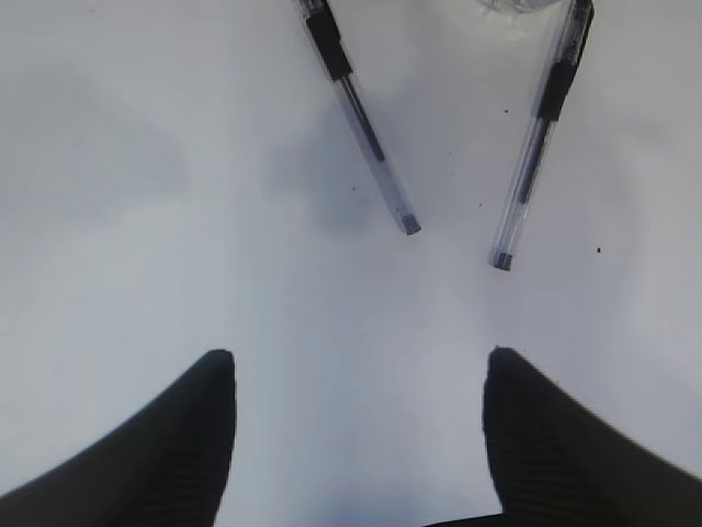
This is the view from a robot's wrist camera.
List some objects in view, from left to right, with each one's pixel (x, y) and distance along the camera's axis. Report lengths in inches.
- clear black pen: [320, 23]; 10.0 in
- clear black pen: [524, 184]; 11.5 in

